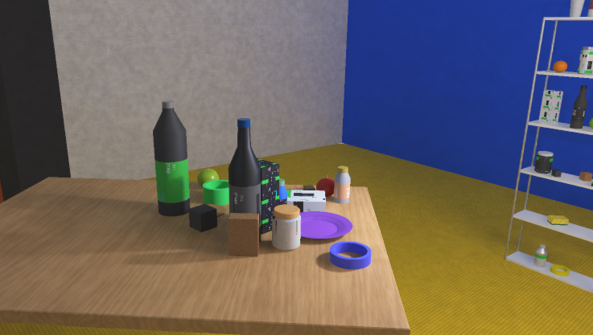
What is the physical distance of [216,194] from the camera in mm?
1378

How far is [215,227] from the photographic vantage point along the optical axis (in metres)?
1.231

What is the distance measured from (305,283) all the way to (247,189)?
0.853ft

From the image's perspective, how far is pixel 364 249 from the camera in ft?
3.556

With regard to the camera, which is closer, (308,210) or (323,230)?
(323,230)

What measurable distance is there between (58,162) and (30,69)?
484 mm

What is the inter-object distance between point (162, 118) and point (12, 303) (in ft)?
1.844

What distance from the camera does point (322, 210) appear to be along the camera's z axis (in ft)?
4.395

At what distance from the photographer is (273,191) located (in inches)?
46.97

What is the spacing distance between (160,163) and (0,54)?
1142mm

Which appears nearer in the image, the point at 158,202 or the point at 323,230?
the point at 323,230

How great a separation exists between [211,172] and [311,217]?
0.400 m

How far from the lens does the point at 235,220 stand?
105.4 cm

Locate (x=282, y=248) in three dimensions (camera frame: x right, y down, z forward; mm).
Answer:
(-34, 190, 1102)

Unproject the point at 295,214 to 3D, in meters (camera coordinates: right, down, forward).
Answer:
(-0.002, 0.110, 1.089)

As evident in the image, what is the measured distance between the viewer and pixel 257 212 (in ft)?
3.683

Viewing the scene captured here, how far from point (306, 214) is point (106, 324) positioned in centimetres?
60.4

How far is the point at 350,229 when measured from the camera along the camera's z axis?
47.26 inches

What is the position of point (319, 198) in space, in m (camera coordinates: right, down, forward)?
(0.064, 0.090, 1.353)

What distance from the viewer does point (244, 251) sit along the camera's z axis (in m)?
1.075
